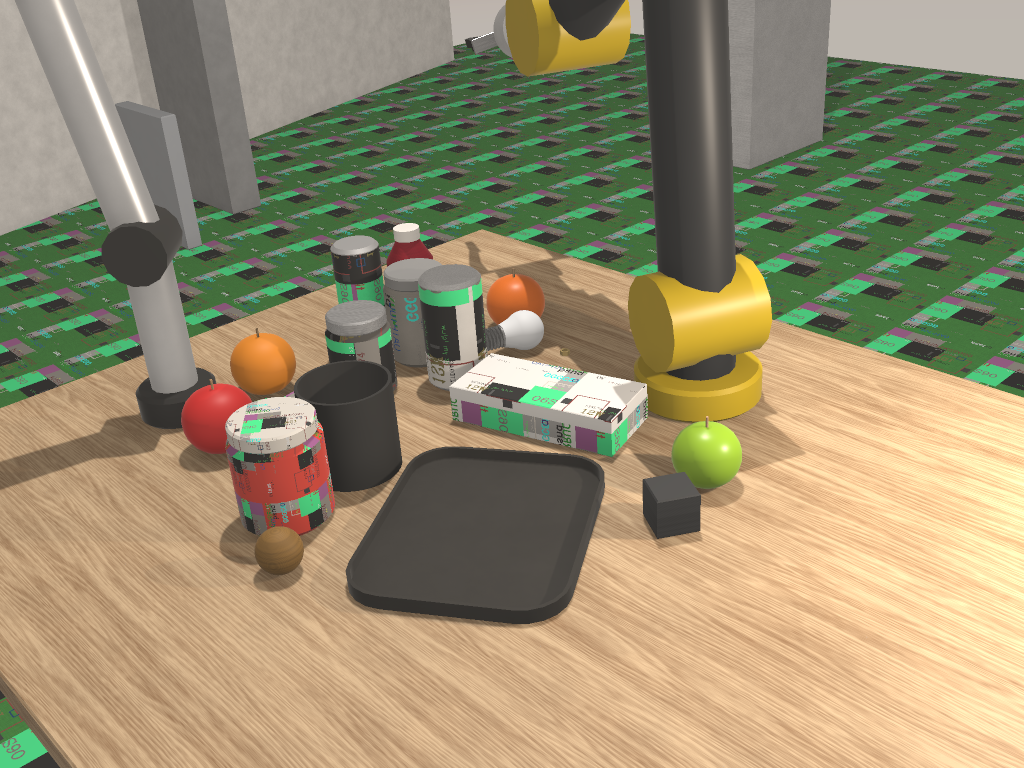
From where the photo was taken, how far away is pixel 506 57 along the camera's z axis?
6.219 meters

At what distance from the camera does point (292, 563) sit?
90.3cm

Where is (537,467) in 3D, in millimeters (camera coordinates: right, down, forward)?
(24, 78, 1036)

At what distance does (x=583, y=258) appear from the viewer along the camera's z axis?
343.0cm

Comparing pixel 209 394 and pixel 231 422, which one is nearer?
pixel 231 422

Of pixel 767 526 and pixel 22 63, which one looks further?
pixel 22 63

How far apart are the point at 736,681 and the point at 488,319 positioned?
666mm

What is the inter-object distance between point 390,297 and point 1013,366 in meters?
1.939

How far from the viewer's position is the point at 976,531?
2.985 feet

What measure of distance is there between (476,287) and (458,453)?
0.614 feet

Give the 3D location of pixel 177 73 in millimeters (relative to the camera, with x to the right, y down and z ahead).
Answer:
(-1189, -1104, 3958)

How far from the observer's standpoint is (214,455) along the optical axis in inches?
43.33

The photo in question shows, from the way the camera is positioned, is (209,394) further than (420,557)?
Yes

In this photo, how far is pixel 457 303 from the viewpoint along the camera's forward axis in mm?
1137

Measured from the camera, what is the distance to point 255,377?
117.3 centimetres

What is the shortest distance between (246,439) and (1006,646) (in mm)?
601

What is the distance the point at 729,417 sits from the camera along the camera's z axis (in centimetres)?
109.1
